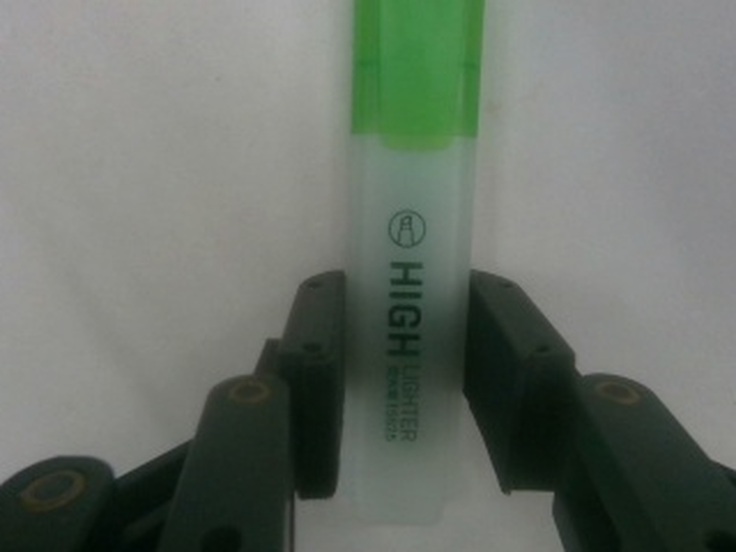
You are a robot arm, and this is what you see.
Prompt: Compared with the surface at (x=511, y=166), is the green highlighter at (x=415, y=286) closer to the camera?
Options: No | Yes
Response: Yes

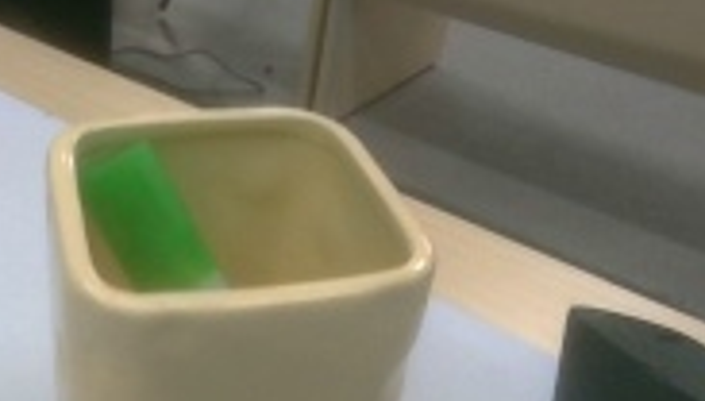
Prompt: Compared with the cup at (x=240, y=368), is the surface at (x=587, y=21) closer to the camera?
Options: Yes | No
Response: No

